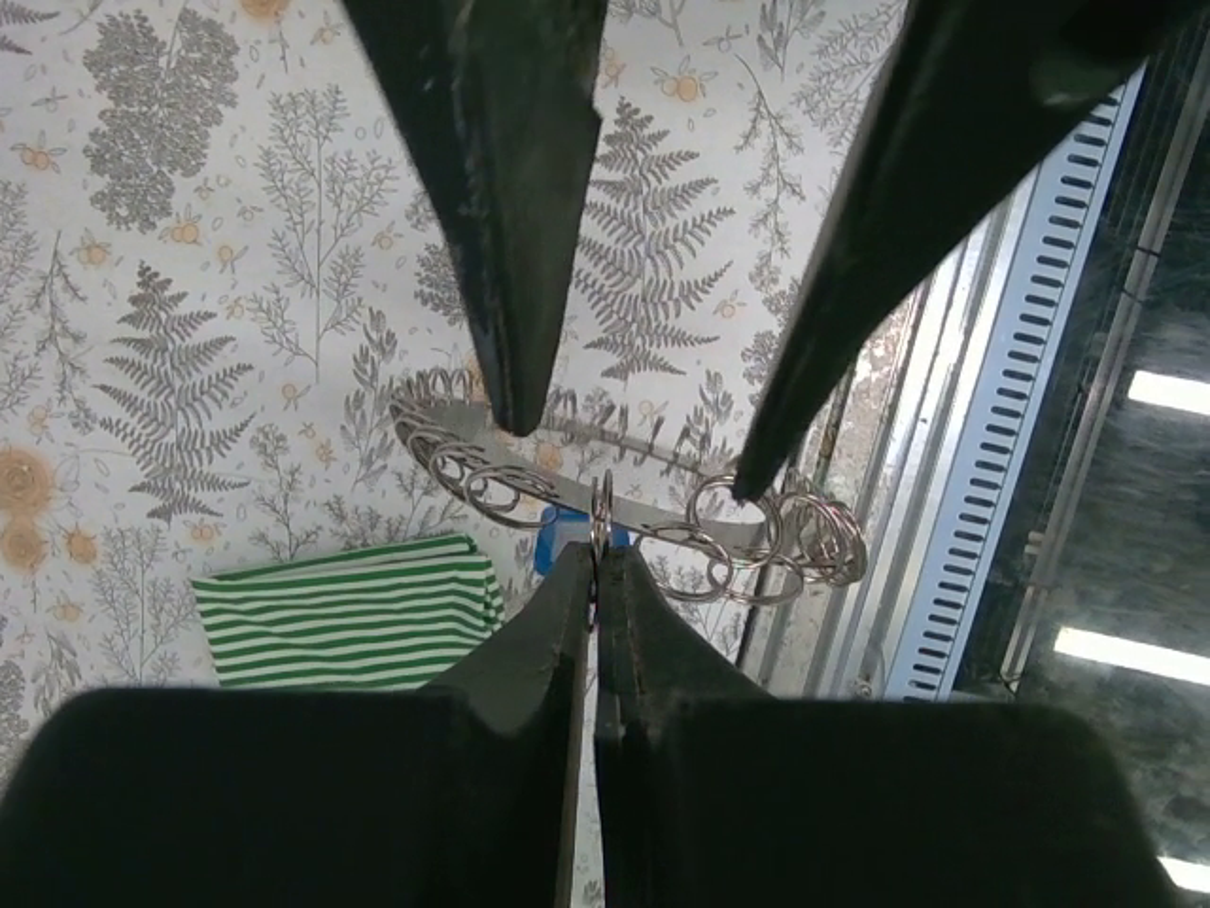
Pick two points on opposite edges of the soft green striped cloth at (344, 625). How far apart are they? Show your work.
True size ≈ 18.9 cm
Opposite edges: (212, 649), (501, 599)
Apparent size = √((501 − 212)² + (649 − 599)²) = 293 px
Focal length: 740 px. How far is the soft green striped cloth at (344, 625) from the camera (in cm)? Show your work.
Depth = focal length × true size ÷ apparent size = 740 × 18.9 ÷ 293 = 47.7 cm
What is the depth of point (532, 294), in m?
0.11
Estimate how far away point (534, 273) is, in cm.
10.7
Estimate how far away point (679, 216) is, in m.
0.42
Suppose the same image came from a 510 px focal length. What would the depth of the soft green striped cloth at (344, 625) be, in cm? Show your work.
Depth = focal length × true size ÷ apparent size = 510 × 18.9 ÷ 293 = 32.9 cm
